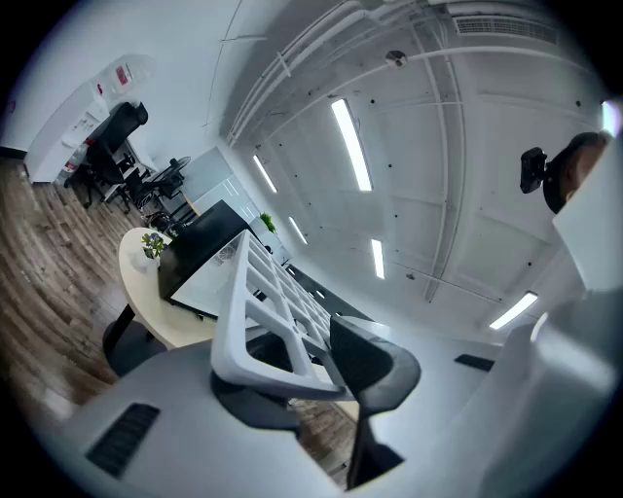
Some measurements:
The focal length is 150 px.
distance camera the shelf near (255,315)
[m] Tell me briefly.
The z-distance from the camera to the shelf near (255,315) is 0.065 m.
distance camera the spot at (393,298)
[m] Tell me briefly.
The z-distance from the camera to the spot at (393,298) is 3.738 m.
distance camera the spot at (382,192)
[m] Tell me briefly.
The z-distance from the camera to the spot at (382,192) is 2.680 m.
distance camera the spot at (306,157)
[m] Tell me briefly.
The z-distance from the camera to the spot at (306,157) is 3.481 m.
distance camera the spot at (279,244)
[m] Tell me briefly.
The z-distance from the camera to the spot at (279,244) is 5.967 m.
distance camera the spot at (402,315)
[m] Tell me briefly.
The z-distance from the camera to the spot at (402,315) is 3.331 m.
